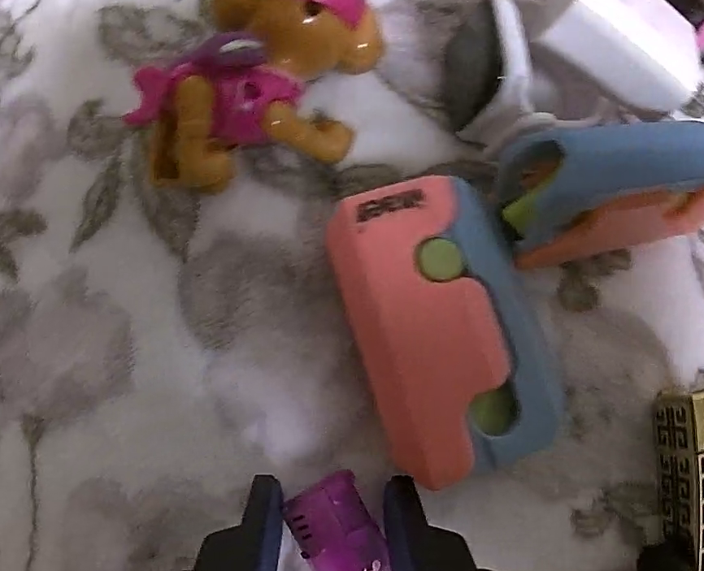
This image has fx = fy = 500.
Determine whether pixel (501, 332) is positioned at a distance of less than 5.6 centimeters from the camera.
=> nope
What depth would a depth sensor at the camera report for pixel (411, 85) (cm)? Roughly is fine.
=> 14 centimeters
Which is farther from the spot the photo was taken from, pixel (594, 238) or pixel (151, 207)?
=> pixel (151, 207)
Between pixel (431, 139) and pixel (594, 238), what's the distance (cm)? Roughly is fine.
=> 5 centimeters
